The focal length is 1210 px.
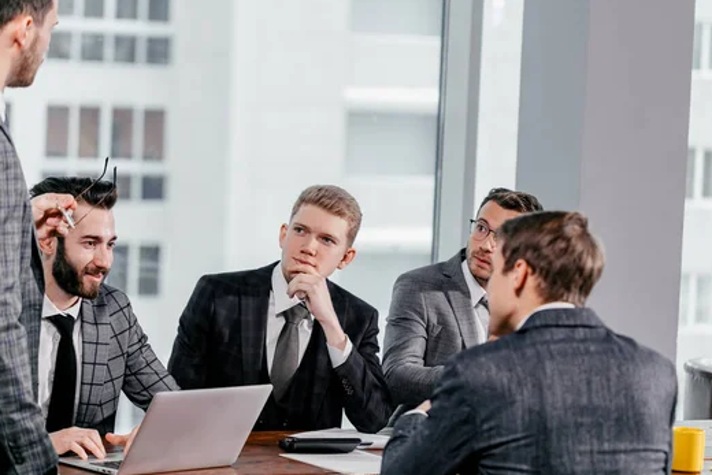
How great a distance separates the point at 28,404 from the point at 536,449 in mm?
849

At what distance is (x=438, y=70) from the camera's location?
5.48 m

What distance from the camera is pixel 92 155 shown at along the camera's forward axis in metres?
4.79

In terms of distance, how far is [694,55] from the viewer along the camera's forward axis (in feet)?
18.6

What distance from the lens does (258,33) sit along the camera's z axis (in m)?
5.01

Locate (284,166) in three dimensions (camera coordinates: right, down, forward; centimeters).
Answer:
(-30, -30, 511)

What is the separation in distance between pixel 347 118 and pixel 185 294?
104 cm

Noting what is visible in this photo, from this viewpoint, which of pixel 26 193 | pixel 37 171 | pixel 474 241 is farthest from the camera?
pixel 37 171

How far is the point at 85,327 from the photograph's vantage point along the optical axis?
322 centimetres

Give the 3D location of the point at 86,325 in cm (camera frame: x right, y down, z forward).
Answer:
(-72, 23, 323)

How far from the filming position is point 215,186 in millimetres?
4972

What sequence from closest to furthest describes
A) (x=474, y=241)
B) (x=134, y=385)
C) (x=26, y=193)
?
1. (x=26, y=193)
2. (x=134, y=385)
3. (x=474, y=241)

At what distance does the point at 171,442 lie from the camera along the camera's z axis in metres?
2.59

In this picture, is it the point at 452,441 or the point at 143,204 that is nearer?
the point at 452,441

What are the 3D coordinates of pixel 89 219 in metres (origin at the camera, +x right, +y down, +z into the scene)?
(-0.72, -0.05, 3.28)

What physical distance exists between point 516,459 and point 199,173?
309 cm

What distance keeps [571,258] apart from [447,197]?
11.0 feet

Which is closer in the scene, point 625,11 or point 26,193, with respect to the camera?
point 26,193

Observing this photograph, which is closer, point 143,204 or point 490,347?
point 490,347

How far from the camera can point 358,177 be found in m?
5.33

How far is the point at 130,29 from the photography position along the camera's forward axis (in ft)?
15.6

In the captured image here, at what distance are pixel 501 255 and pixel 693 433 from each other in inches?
39.5

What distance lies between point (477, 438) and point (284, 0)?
3.31 metres
